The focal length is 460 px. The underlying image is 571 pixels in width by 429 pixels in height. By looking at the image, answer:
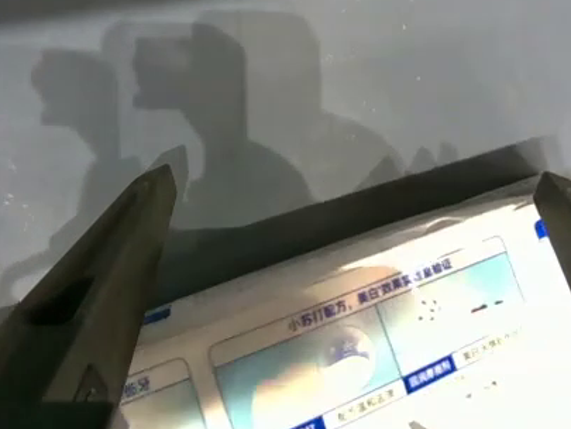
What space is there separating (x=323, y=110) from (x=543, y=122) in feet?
0.285

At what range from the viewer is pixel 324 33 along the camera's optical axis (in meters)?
0.162

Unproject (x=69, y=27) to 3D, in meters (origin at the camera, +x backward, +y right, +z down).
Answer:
(-0.149, -0.067, -0.059)

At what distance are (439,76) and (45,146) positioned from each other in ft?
0.441

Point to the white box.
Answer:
[365, 347]

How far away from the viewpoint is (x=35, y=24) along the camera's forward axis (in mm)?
148

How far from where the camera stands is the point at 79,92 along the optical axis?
14.9 cm

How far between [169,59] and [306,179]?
6.0 cm

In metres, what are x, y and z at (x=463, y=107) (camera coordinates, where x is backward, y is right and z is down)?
(-0.168, 0.066, -0.040)

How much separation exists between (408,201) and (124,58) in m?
0.107

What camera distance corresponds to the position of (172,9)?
155 mm

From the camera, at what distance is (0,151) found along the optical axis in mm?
144

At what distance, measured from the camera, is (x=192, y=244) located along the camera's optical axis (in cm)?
15.4

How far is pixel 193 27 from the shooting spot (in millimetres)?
156

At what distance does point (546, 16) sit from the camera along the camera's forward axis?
0.575 feet
